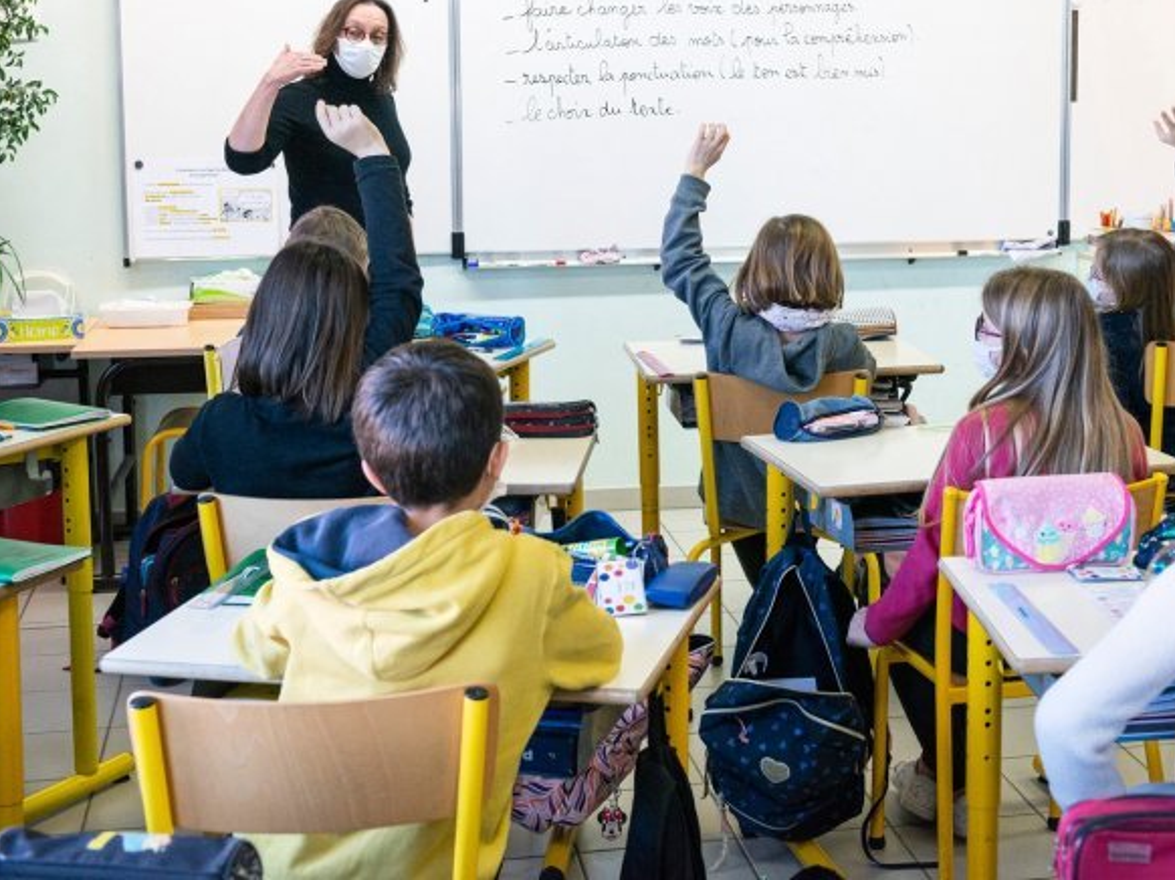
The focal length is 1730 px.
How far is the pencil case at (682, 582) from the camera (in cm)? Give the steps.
Edges: (646, 581), (716, 580)
Actual size ≈ 9.7 cm
Size in the image = √((716 − 646)² + (581 − 580)²) = 70 px
Distance = focal length × actual size ÷ size in the image = 1730 × 9.7 ÷ 70 = 239.7 cm
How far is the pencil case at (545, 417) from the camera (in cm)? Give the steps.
Edges: (504, 419), (597, 419)
Actual size ≈ 20.1 cm
Size in the image = 597 − 504 = 93 px
Distance = focal length × actual size ÷ size in the image = 1730 × 20.1 ÷ 93 = 373.9 cm
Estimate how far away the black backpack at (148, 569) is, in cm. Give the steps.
Edges: (171, 492), (118, 645)
Actual size ≈ 28.2 cm
Size in the image = √((171 − 118)² + (645 − 492)²) = 162 px
Distance = focal length × actual size ÷ size in the image = 1730 × 28.2 ÷ 162 = 301.1 cm
